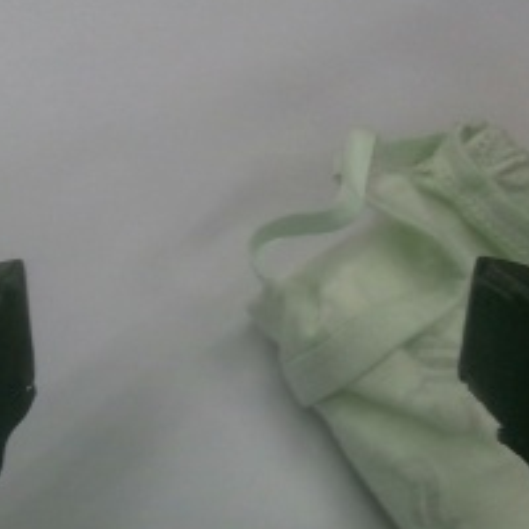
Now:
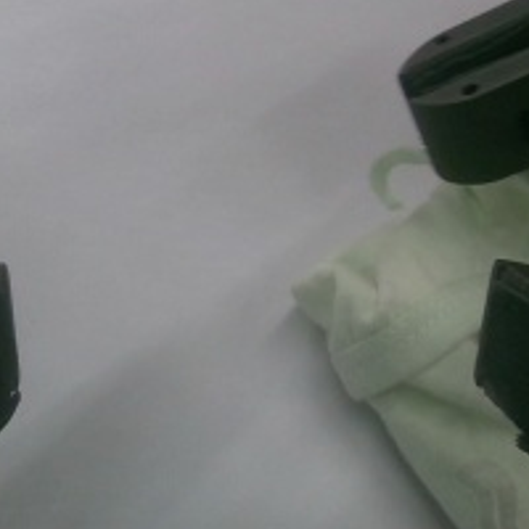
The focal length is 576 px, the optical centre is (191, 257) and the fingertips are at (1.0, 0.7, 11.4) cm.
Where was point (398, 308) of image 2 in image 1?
[337, 322]
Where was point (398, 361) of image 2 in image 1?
[338, 369]
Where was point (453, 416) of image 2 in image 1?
[387, 417]
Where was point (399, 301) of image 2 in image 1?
[338, 317]
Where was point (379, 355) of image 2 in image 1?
[322, 365]
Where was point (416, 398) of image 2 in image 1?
[355, 402]
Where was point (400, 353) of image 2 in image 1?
[340, 362]
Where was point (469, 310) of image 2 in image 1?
[400, 323]
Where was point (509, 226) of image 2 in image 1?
[435, 248]
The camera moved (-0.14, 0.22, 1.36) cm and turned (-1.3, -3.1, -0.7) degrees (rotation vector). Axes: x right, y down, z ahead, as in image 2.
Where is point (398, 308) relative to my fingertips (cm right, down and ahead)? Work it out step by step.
Same point in image 1: (337, 322)
Lens distortion: small
Without the rotation = (337, 322) rotated by (1.3, 3.1, 0.7) degrees = (370, 312)
Disparity in x = 370 - 398 = -28 px
Pixels from centre = 370 - 191 = 179 px
Depth = (focal length * move right - pixels from centre * move ahead) / disparity = (576 * (-0.14) - 179 * 1.36) / (-28) = (-80.64 - 243.44) / (-28) = -324.08 / (-28) = 11.6 cm
Right of the camera = (x - centre x) * depth / focal length = (398 - 191) * 11.6 / 576 = 4.2 cm
Down from the camera = (y - centre y) * depth / focal length = (308 - 257) * 11.6 / 576 = 1.0 cm
Offset = (right, down, depth) - fingertips = (4.2, 1.0, 11.6) - (1.0, 0.7, 11.4) = (3.2, 0.3, 0.2) cm
Between the fingers? maybe
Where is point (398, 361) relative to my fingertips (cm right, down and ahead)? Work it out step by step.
Same point in image 1: (338, 369)
Lens distortion: small
Without the rotation = (338, 369) rotated by (1.3, 3.1, 0.7) degrees = (370, 359)
Disparity in x = 370 - 398 = -28 px
Pixels from centre = 370 - 191 = 179 px
Depth = (focal length * move right - pixels from centre * move ahead) / disparity = (576 * (-0.14) - 179 * 1.36) / (-28) = (-80.64 - 243.44) / (-28) = -324.08 / (-28) = 11.6 cm
Right of the camera = (x - centre x) * depth / focal length = (398 - 191) * 11.6 / 576 = 4.2 cm
Down from the camera = (y - centre y) * depth / focal length = (361 - 257) * 11.6 / 576 = 2.1 cm
Offset = (right, down, depth) - fingertips = (4.2, 2.1, 11.6) - (1.0, 0.7, 11.4) = (3.2, 1.4, 0.2) cm
Between the fingers? maybe
